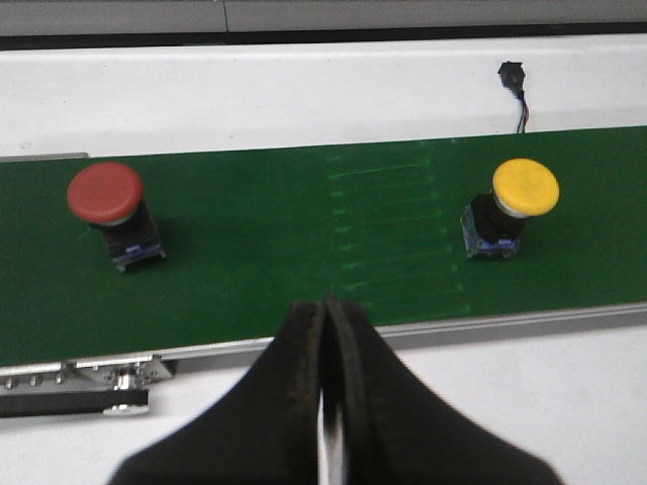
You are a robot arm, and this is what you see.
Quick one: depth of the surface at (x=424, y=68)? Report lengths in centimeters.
51.9 cm

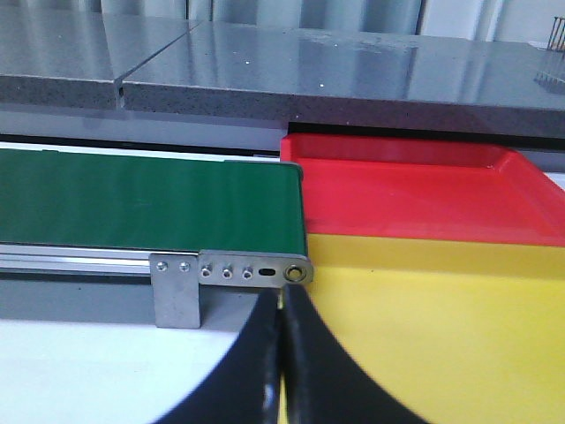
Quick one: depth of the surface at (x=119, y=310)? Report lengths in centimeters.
34.4 cm

